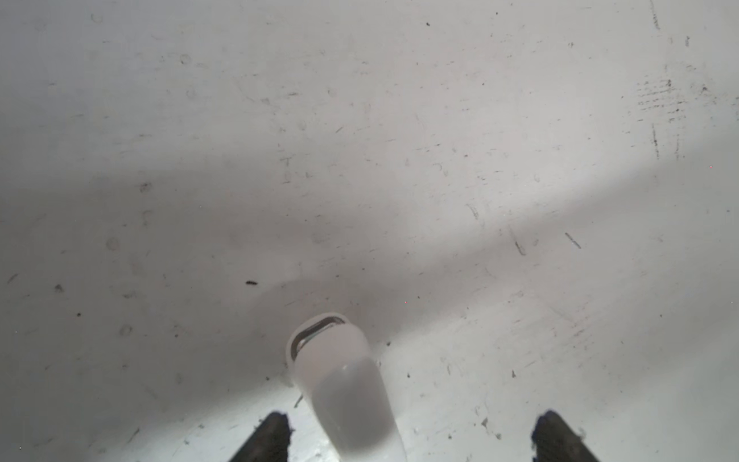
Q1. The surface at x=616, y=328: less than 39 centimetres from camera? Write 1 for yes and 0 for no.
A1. 1

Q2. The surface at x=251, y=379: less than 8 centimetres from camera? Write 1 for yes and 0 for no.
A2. 0

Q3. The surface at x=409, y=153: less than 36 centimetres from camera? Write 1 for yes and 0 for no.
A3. 1

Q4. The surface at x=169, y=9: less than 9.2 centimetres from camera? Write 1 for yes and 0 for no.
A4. 0

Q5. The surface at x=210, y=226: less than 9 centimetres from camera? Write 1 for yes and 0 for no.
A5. 0

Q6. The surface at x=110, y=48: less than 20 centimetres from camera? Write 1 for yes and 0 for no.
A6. 1

